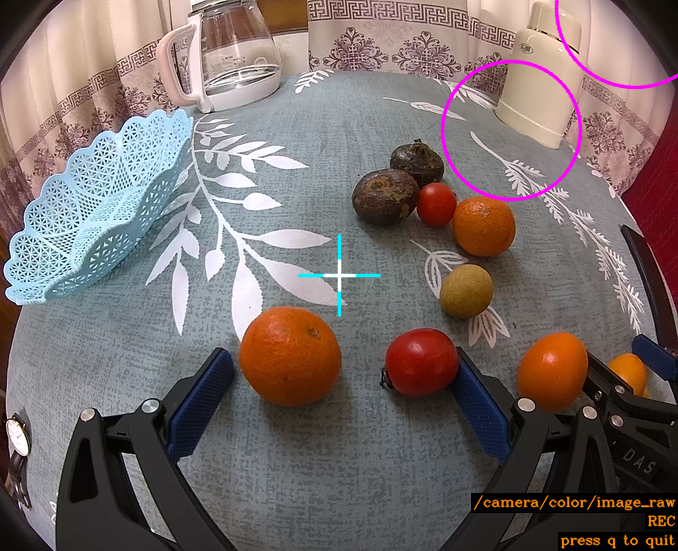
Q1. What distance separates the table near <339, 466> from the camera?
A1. The table near <339, 466> sits about 0.08 m away.

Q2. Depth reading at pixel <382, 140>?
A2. The camera is 0.22 m from pixel <382, 140>.

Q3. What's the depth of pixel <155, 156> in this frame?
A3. Depth: 0.19 m.

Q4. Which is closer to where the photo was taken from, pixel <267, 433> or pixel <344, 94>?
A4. Pixel <267, 433>, it seems.

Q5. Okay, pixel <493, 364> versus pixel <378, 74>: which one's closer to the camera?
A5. It's pixel <493, 364>.

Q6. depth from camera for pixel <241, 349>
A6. The depth is 0.09 m.

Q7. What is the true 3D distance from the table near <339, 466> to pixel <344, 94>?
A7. It comes to 0.39 m.

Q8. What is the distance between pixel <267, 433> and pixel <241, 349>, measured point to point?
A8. My estimate is 0.04 m.

